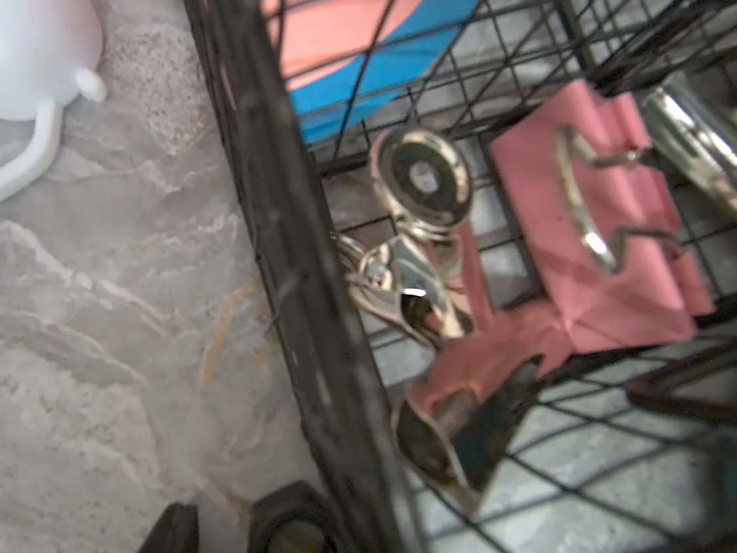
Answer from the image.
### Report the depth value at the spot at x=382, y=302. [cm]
8.3 centimetres

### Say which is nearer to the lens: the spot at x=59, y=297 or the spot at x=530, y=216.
The spot at x=59, y=297

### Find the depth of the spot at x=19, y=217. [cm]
9.1 centimetres

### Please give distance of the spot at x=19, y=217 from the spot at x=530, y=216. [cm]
11.9 centimetres

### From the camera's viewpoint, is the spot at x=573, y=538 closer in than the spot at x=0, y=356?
No

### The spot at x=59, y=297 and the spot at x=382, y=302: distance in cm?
7.3 centimetres

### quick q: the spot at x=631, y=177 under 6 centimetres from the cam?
No

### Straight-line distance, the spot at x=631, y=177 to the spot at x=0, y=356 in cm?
13.8 centimetres

